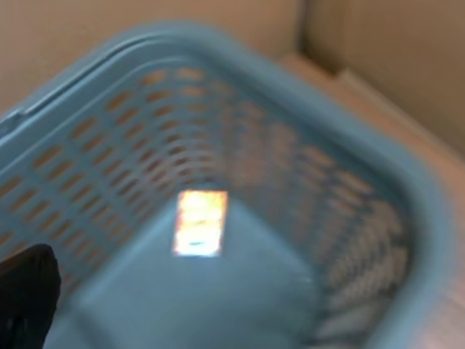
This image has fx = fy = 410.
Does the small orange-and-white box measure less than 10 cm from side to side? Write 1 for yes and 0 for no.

1

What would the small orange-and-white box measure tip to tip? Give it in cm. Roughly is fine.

Approx. 8 cm.

